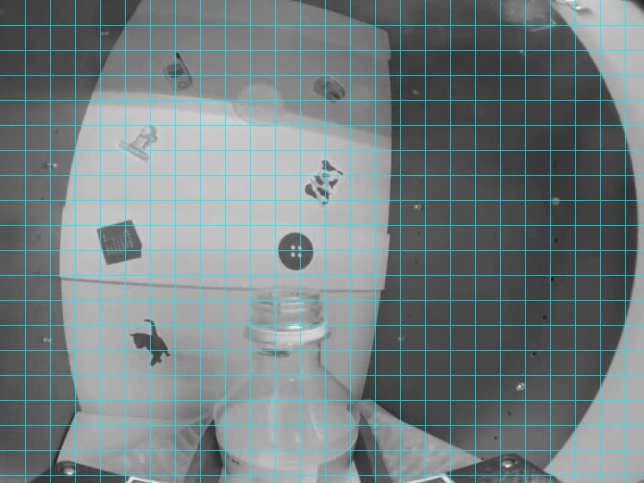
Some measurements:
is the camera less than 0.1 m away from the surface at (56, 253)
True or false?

false

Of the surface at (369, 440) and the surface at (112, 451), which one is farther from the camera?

the surface at (112, 451)

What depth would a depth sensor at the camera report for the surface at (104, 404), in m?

0.235 m

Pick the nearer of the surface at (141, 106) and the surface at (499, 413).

the surface at (499, 413)

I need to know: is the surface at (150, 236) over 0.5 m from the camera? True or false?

false

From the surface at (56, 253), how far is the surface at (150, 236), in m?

0.098 m

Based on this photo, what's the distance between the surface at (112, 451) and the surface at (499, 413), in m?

0.350 m

